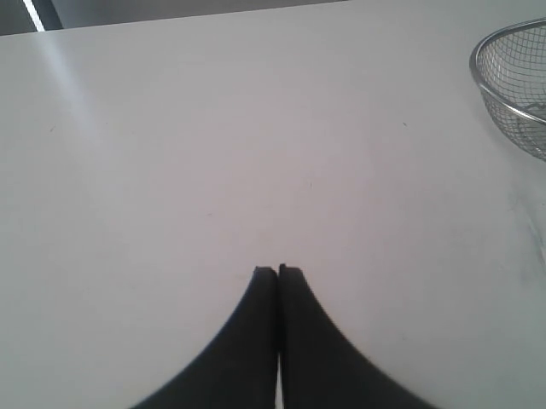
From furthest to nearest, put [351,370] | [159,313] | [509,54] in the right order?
[509,54] > [159,313] > [351,370]

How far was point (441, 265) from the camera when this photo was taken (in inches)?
10.50

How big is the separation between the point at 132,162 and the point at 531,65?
1.270 feet

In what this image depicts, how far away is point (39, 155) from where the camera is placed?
405 millimetres

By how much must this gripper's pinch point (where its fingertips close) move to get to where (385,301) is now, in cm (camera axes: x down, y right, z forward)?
(3.7, 6.6, 13.1)

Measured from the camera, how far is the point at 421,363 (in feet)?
0.725

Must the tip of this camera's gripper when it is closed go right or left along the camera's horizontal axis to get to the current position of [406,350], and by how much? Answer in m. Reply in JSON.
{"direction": "right", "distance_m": 0.071}

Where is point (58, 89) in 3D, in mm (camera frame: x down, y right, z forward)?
(-117, -258, 514)

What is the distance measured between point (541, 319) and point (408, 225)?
9.4 centimetres

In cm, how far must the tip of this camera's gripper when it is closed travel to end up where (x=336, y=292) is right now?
14.7

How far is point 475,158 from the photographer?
34.5cm

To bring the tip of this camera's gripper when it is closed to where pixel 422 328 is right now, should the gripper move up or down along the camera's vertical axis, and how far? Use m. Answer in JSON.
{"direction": "down", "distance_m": 0.048}

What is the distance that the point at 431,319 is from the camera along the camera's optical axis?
239mm

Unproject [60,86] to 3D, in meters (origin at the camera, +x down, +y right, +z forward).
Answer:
(-0.122, -0.258, 0.520)

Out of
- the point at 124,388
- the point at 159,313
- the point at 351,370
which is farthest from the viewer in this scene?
the point at 159,313

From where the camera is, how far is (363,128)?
0.393 metres

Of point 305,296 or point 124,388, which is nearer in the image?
point 305,296

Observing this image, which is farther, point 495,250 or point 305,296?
point 495,250

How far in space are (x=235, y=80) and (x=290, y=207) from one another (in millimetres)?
230

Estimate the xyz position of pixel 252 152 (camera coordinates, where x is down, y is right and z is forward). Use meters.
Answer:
(-0.031, -0.017, 0.380)

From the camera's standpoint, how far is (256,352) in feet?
0.246

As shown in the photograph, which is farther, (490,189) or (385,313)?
(490,189)

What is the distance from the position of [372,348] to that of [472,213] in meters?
0.130

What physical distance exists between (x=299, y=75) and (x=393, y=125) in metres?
0.146

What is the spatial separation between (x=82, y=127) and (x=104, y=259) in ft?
0.653

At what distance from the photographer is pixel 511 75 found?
40.0 centimetres

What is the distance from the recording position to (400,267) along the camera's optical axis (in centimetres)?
26.9
